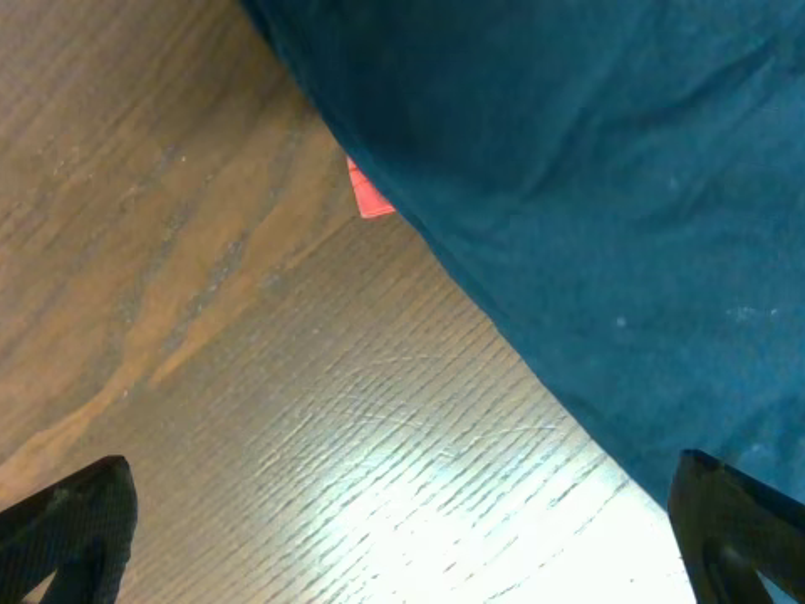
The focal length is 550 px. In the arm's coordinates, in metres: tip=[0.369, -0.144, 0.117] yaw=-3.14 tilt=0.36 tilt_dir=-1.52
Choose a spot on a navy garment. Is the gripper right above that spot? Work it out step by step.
Navy garment: at (654, 160)
Going straight down, the gripper lands at: (404, 364)
Gap right in the image: about 0.093 m
Gap up in the image: about 0.080 m
Image right, in the arm's axes = (cos(yaw), sin(yaw)) = (cos(-3.14), sin(-3.14)) = (-1.000, -0.002)
Image up, in the arm's axes = (-sin(yaw), cos(yaw)) = (0.002, -1.000)
Move = gap right * image right + gap up * image up = 0.093 * (-1.000, -0.002) + 0.080 * (0.002, -1.000) = (-0.093, -0.080) m
Goal = tip + move = (0.369, -0.144) + (-0.093, -0.080) = (0.276, -0.224) m
Length of the move = sqrt((-0.093)^2 + (-0.080)^2) = 0.123 m
Lined up (within 0.02 m)? 0.123 >= 0.02, so no
